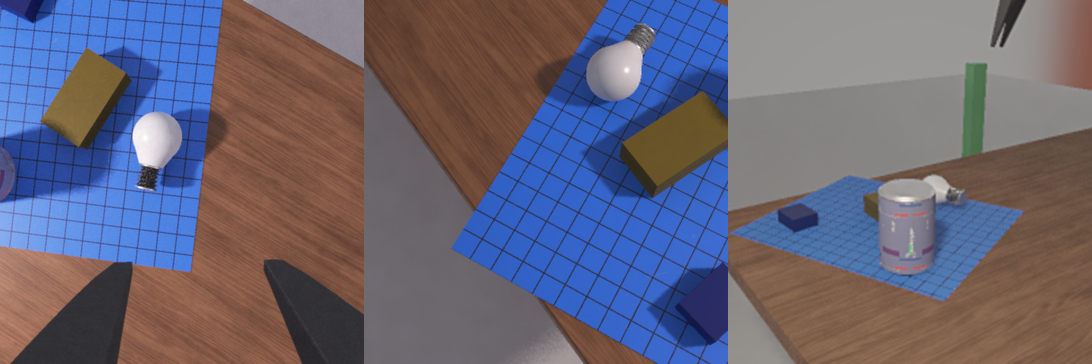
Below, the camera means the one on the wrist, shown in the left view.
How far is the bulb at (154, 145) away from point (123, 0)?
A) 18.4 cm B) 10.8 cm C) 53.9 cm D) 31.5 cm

A) 18.4 cm

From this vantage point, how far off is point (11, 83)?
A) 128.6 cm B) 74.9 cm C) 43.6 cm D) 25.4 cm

C) 43.6 cm

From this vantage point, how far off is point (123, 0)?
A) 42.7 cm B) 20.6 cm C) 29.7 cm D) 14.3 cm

A) 42.7 cm

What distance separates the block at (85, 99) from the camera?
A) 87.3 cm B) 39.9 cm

B) 39.9 cm

